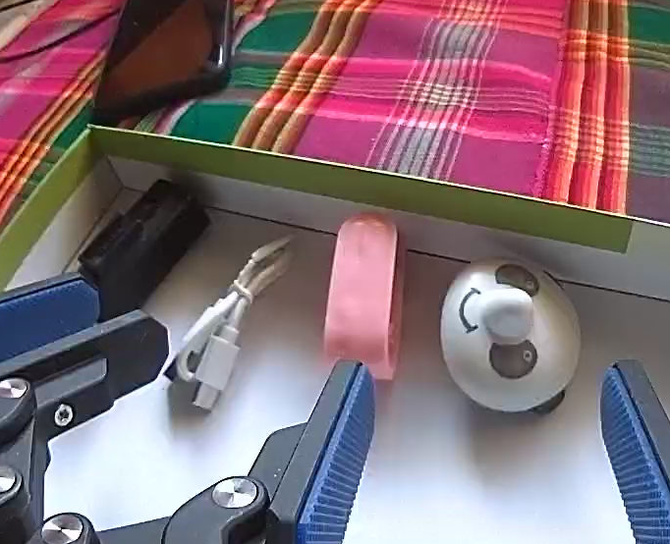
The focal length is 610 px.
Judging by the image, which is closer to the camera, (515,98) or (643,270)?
(643,270)

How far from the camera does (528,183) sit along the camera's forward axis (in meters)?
0.208

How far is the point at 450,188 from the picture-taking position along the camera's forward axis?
0.550 ft

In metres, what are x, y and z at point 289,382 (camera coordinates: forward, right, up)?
(0.183, -0.015, -0.033)

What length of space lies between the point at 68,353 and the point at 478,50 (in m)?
0.217

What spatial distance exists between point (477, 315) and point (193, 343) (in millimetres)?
85

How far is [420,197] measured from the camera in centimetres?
17.6

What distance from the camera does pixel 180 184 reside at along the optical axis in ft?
0.746

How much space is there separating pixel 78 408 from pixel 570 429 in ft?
0.410

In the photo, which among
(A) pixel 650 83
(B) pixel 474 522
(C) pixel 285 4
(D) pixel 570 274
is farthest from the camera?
(C) pixel 285 4

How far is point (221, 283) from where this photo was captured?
8.28 inches

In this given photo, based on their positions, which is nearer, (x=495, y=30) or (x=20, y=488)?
(x=20, y=488)

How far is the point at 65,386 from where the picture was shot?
0.122 m

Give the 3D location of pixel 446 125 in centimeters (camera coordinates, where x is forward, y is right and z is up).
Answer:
(23.3, 4.3, 5.8)

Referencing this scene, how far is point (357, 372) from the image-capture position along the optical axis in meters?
0.117

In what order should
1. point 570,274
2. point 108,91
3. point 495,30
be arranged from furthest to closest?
point 108,91, point 495,30, point 570,274

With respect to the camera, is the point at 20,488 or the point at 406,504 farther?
the point at 406,504

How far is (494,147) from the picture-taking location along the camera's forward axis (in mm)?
221

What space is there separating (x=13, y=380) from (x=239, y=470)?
7.7 cm

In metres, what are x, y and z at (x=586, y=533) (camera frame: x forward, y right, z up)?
(0.137, 0.061, -0.070)

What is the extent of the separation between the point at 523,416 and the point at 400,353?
41 millimetres

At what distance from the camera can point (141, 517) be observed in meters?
0.168

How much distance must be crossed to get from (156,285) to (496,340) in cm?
12.0
